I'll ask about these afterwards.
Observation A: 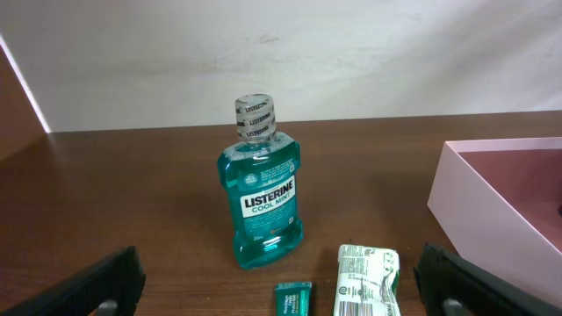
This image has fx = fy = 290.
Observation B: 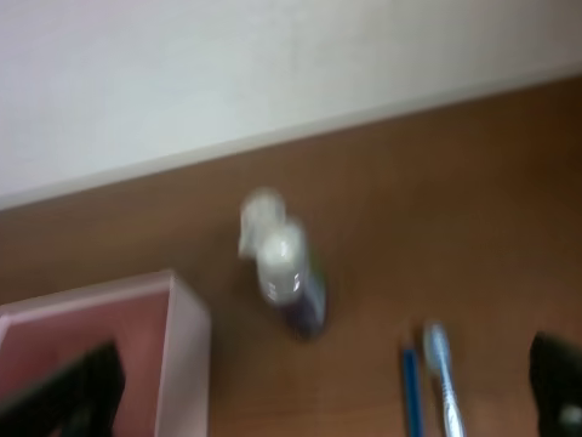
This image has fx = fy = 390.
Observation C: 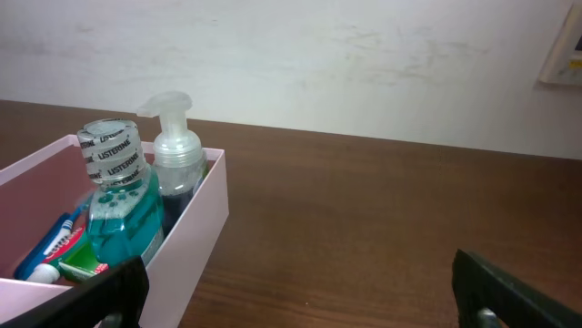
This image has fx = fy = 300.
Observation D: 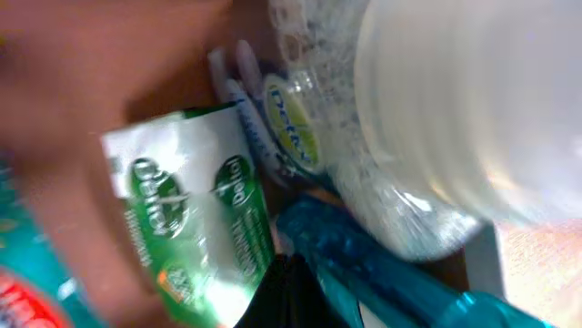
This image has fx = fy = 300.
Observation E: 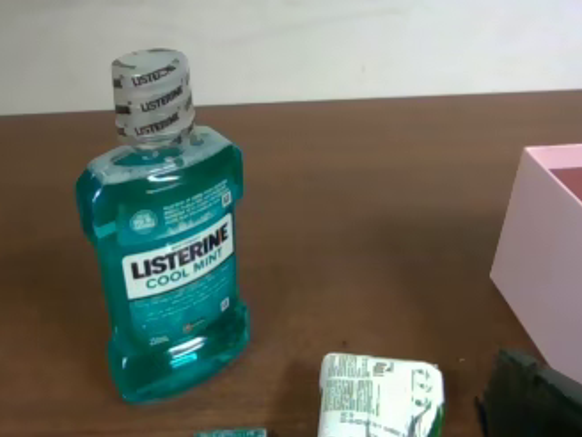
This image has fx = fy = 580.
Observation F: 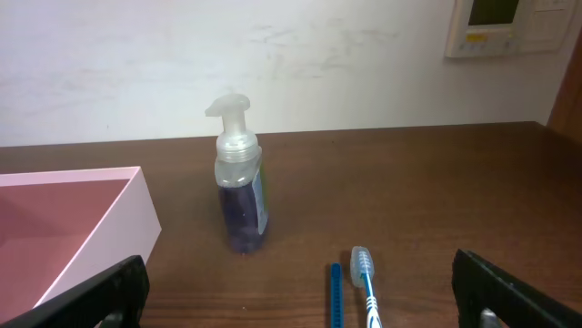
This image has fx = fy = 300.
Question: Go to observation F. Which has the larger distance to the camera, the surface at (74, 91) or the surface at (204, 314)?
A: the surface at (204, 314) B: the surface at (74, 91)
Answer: B: the surface at (74, 91)

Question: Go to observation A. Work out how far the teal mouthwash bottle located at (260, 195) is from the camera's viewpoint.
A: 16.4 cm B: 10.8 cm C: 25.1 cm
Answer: C: 25.1 cm

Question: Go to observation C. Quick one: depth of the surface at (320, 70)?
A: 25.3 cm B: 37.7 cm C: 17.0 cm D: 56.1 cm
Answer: D: 56.1 cm

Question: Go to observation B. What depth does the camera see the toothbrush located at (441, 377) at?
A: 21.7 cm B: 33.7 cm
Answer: B: 33.7 cm

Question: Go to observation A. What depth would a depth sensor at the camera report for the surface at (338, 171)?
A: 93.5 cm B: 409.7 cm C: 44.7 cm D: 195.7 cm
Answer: C: 44.7 cm

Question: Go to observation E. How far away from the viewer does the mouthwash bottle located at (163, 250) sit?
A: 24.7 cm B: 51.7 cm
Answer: A: 24.7 cm

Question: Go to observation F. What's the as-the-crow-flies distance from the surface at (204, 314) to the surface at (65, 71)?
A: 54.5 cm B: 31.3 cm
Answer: A: 54.5 cm

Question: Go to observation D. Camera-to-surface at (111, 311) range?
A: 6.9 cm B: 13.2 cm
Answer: B: 13.2 cm

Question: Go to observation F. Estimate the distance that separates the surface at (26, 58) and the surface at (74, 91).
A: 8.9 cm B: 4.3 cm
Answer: A: 8.9 cm

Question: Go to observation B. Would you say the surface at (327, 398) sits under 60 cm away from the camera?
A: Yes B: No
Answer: A: Yes

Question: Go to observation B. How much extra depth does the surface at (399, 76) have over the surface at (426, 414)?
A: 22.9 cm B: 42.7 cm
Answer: A: 22.9 cm

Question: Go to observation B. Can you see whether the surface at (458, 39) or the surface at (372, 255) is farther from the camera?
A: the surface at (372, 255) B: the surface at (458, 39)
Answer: B: the surface at (458, 39)

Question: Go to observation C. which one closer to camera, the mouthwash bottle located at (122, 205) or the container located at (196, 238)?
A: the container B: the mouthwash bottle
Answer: B: the mouthwash bottle

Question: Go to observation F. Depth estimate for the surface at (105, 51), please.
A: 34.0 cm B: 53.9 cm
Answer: B: 53.9 cm

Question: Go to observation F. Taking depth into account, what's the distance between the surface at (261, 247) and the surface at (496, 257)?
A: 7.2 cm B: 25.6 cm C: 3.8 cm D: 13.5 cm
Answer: B: 25.6 cm

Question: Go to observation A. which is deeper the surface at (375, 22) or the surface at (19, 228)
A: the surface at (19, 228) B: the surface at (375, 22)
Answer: B: the surface at (375, 22)

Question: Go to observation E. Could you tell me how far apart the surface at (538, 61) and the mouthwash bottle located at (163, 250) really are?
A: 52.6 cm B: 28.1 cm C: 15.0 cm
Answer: A: 52.6 cm

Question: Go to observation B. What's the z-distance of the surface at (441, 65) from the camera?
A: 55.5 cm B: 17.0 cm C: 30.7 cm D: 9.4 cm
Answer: A: 55.5 cm

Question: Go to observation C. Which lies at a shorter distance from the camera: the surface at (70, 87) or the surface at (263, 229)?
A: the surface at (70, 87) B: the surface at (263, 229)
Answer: B: the surface at (263, 229)

